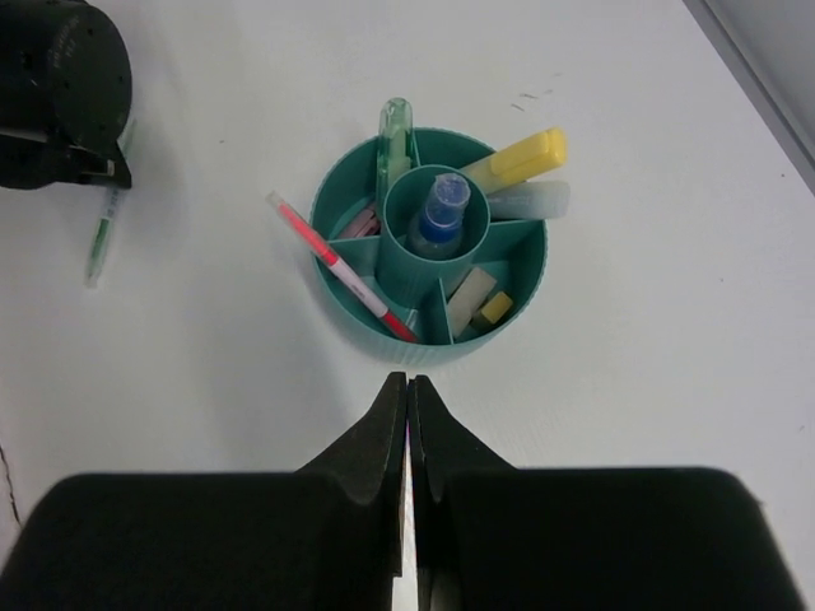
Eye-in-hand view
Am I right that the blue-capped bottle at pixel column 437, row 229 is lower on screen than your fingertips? No.
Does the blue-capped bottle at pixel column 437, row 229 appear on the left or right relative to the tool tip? Looks like right.
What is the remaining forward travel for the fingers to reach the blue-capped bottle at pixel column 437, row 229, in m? The blue-capped bottle at pixel column 437, row 229: 0.129 metres.
